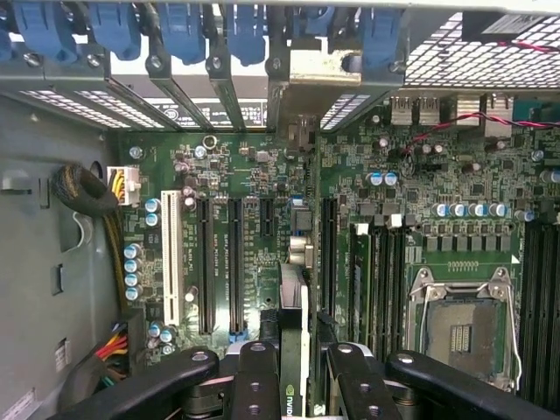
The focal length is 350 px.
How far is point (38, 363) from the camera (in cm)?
15.4
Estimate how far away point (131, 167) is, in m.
0.223
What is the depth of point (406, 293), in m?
0.236
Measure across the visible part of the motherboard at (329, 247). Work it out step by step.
Actual size ≈ 27.4 cm
Edges: (124, 235), (523, 259)
Size in pixels = √((523 - 124)² + (259 - 235)²) = 400 px
